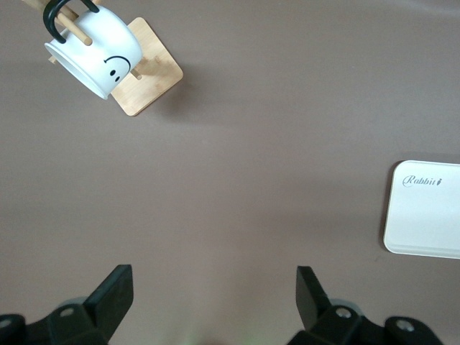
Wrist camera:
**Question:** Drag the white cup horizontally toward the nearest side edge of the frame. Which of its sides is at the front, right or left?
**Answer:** left

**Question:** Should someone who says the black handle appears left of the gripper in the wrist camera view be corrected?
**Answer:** no

